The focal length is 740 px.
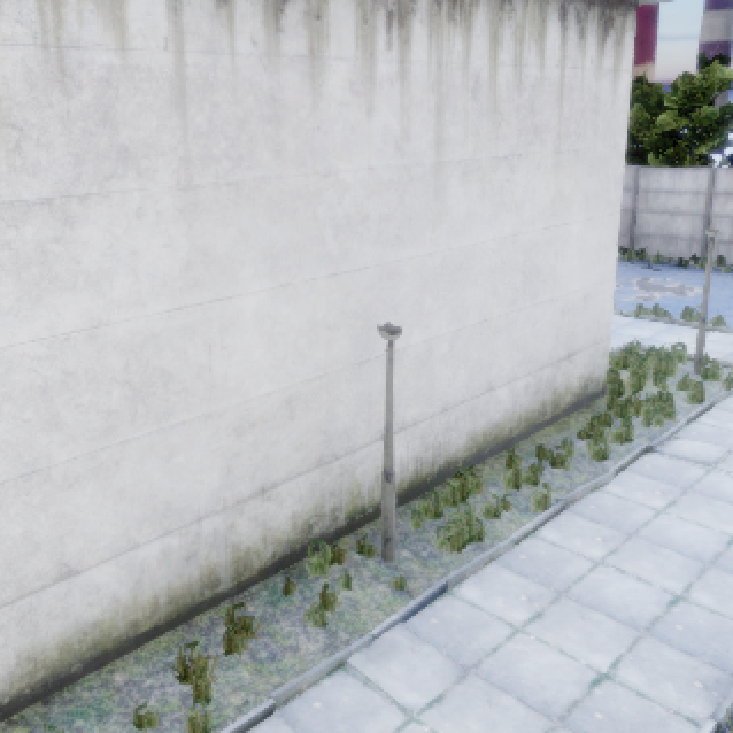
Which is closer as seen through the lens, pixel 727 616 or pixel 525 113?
pixel 727 616

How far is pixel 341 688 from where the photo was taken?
27.3 feet

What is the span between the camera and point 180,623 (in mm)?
9059

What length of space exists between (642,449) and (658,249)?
2052 cm

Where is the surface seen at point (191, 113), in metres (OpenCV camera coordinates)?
(-1.89, -2.74, 7.54)

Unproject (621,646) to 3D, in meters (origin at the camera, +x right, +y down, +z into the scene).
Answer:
(2.80, 3.14, 9.28)

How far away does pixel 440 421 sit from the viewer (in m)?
12.4

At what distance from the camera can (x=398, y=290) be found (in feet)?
35.7

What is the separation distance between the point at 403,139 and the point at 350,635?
21.3ft

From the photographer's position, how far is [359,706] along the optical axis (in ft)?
26.5

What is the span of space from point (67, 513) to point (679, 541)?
335 inches

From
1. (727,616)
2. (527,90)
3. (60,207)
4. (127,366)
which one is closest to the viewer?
(60,207)

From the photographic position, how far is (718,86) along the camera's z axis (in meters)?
31.7

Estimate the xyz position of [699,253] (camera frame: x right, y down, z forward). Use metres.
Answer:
(12.89, -4.63, 31.38)

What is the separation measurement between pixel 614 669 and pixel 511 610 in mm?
1305

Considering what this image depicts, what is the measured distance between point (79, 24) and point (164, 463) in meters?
4.77

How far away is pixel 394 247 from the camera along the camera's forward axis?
1060 cm

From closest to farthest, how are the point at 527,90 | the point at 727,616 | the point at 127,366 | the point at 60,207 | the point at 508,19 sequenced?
the point at 60,207 → the point at 127,366 → the point at 727,616 → the point at 508,19 → the point at 527,90

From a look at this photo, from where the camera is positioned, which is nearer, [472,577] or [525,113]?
[472,577]

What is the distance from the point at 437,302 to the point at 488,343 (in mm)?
1756

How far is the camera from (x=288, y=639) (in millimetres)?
8971

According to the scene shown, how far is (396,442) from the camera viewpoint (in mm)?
11644

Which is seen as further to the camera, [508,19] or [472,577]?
[508,19]
